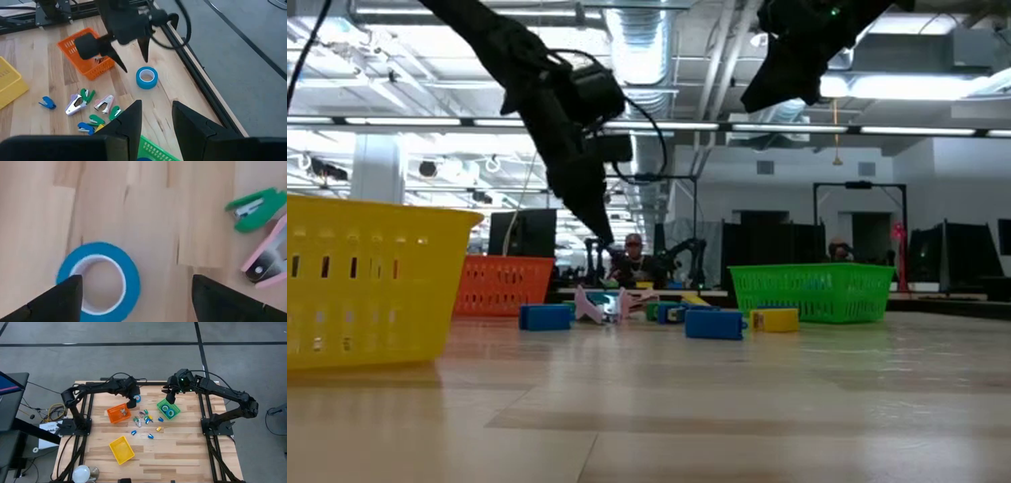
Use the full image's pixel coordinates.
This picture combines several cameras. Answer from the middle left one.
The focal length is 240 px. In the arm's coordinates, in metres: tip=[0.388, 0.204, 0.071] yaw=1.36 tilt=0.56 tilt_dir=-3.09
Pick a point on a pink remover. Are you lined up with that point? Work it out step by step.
Pink remover: pixel (274, 265)
Going straight down, the gripper lands at: (146, 286)
Gap right in the picture: about 0.091 m
Gap up in the picture: about 0.014 m
Picture right, in the arm's axes = (cos(yaw), sin(yaw)) = (cos(1.36), sin(1.36)) = (0.209, 0.978)
Picture up, in the arm's axes = (-sin(yaw), cos(yaw)) = (-0.978, 0.209)
Move = gap right * picture right + gap up * picture up = 0.091 * (0.209, 0.978) + 0.014 * (-0.978, 0.209) = (0.005, 0.092) m
Goal = tip + move = (0.388, 0.204) + (0.005, 0.092) = (0.393, 0.296) m
Length of the move = sqrt(0.005^2 + 0.092^2) = 0.092 m
Lined up (within 0.02 m)? 0.092 >= 0.02, so no
